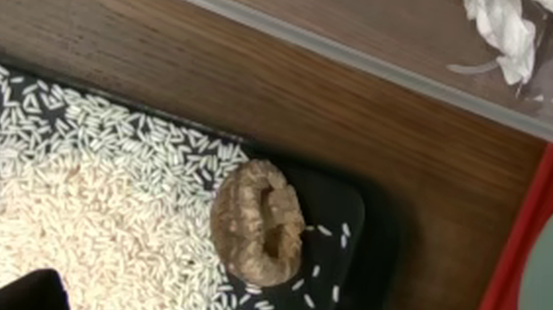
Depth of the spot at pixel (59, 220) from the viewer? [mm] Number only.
284

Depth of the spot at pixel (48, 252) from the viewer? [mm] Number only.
285

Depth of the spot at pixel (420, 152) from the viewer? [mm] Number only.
288

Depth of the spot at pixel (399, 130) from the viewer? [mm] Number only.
287

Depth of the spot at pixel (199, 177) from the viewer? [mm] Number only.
288

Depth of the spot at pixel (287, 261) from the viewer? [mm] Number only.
266

